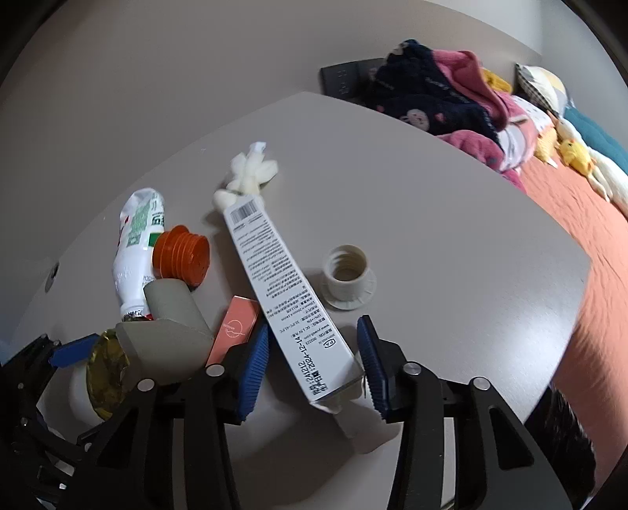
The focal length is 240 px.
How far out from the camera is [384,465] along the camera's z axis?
8.6cm

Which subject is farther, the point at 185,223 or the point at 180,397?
the point at 185,223

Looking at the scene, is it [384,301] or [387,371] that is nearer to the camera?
[387,371]

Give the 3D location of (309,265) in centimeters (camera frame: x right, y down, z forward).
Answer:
(-0.4, 0.1, 15.7)

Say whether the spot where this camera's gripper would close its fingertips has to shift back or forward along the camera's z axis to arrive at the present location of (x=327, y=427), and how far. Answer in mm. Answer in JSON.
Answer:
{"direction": "back", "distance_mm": 26}

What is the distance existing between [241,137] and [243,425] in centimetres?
32.1

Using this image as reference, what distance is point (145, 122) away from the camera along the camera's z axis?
0.811 ft

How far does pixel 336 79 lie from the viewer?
1.200 feet

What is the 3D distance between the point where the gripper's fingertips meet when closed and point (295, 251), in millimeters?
59

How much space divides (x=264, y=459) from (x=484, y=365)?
132 mm

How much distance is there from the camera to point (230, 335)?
0.119 meters

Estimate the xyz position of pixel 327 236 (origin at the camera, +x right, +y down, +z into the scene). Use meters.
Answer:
(0.009, -0.019, 0.167)

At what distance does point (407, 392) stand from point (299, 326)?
5.6 centimetres

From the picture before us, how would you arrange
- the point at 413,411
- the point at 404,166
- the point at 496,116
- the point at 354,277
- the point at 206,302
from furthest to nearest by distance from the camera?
1. the point at 496,116
2. the point at 404,166
3. the point at 206,302
4. the point at 354,277
5. the point at 413,411

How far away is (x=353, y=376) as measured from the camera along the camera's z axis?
91mm

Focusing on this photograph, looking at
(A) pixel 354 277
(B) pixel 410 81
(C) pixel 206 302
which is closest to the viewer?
(A) pixel 354 277

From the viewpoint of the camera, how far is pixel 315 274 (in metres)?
0.152

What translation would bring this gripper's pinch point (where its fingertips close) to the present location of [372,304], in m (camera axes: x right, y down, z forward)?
(0.032, -0.013, 0.006)

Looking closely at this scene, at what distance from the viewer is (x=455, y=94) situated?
270mm

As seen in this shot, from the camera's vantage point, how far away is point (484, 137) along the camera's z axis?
24.5 cm

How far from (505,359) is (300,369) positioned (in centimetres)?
11.8

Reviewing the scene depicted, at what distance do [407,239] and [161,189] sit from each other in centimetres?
29.3

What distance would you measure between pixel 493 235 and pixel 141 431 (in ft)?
0.721

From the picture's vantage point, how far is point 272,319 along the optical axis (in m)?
0.111

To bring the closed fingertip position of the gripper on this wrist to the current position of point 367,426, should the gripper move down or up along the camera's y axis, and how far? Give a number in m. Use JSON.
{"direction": "down", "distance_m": 0.044}

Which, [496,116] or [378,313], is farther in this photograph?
[496,116]

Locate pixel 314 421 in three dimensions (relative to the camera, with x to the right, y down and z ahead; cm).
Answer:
(0.0, 8.1, 10.6)
